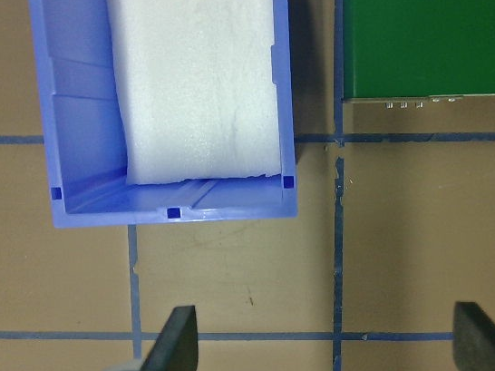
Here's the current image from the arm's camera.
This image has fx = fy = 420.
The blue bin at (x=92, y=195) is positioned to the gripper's left.
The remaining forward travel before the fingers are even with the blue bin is 22.1 centimeters.
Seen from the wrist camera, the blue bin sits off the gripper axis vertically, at 0.3 centimeters up.
